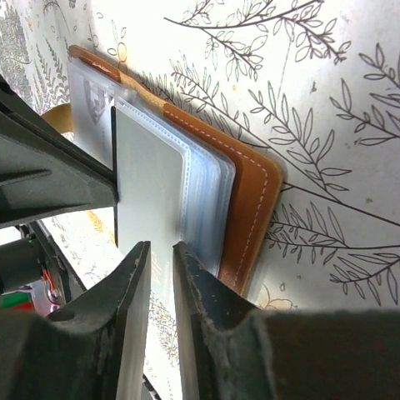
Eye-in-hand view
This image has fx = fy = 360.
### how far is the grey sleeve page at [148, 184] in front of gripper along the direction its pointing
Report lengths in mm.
27 mm.

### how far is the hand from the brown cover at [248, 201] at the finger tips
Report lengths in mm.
47 mm.

